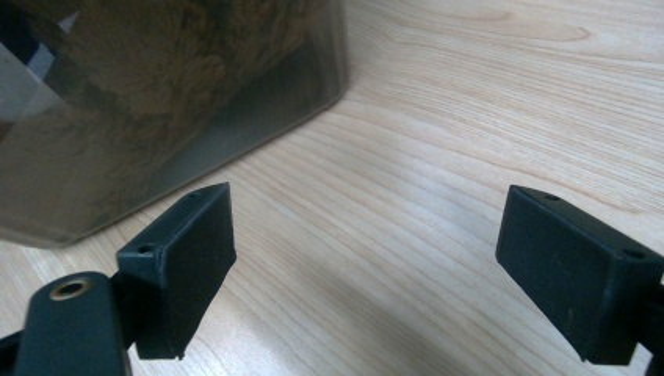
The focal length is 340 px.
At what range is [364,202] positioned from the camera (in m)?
0.156

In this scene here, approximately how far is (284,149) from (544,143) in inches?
4.92

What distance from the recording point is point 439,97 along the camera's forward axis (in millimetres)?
179

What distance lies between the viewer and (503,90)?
0.173m

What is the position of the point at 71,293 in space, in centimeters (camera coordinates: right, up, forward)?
(-4.8, -1.9, 6.2)

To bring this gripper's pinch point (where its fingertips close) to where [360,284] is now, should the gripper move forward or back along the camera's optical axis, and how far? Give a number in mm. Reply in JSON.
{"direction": "forward", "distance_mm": 26}

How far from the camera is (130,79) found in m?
0.128

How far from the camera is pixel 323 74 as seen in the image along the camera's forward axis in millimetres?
172

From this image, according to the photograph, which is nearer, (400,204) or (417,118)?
(400,204)

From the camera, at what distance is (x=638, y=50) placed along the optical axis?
169mm

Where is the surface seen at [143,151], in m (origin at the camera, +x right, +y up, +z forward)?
(-0.085, 0.017, 0.153)

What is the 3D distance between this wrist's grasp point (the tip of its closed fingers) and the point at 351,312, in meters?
0.045

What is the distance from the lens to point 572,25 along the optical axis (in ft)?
0.609

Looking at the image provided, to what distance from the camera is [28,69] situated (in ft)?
0.361

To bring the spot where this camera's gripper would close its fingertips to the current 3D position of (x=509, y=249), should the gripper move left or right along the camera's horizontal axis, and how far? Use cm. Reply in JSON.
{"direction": "right", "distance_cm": 4.0}

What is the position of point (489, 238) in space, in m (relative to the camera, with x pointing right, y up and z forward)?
(0.064, -0.020, 0.137)

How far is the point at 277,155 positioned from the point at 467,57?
119mm

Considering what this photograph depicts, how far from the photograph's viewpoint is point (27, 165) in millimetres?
133

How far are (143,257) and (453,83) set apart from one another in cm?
17.0

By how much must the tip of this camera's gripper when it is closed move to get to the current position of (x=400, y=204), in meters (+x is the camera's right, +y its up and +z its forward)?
(0.022, 0.001, 0.040)

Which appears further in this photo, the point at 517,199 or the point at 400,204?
the point at 400,204

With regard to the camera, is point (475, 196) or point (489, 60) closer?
point (475, 196)

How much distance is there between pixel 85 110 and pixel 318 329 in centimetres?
12.3

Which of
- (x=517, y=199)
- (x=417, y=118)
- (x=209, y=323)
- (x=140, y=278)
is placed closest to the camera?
(x=140, y=278)

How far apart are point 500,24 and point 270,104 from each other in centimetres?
14.3

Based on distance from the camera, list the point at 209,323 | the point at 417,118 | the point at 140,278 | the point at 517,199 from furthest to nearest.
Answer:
the point at 417,118 > the point at 209,323 > the point at 517,199 > the point at 140,278

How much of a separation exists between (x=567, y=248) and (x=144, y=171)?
0.167 metres
